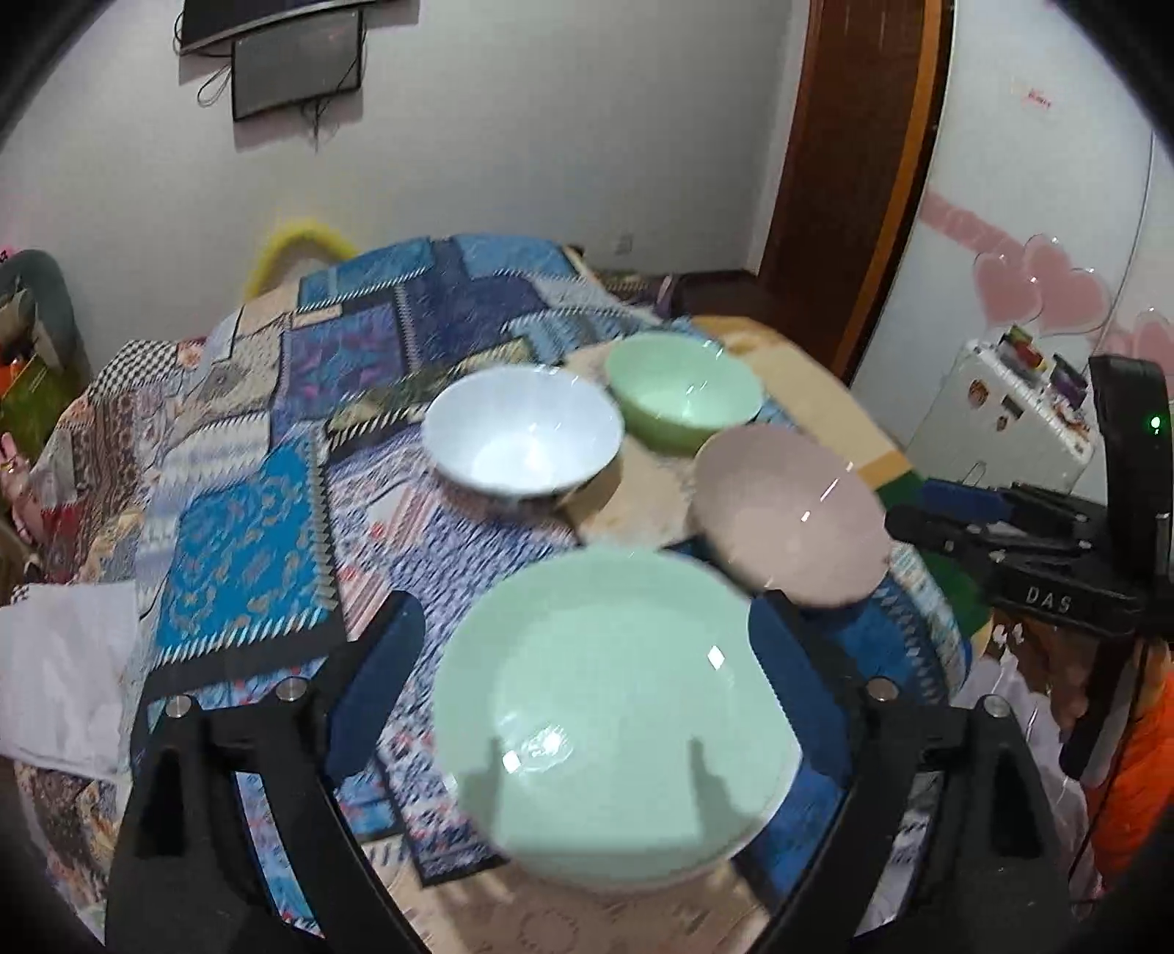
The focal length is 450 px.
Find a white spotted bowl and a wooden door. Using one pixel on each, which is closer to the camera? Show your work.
White spotted bowl: pixel (525, 441), depth ≈ 37.2 cm
Wooden door: pixel (844, 184), depth ≈ 145.2 cm
Depths: 37.2 < 145.2
Closer to the camera: white spotted bowl
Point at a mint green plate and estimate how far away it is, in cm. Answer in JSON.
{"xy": [617, 720], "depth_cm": 21.7}
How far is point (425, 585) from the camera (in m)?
0.268
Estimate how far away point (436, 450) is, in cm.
30.2
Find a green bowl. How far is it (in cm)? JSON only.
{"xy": [683, 390], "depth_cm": 44.4}
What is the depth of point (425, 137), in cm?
107.2
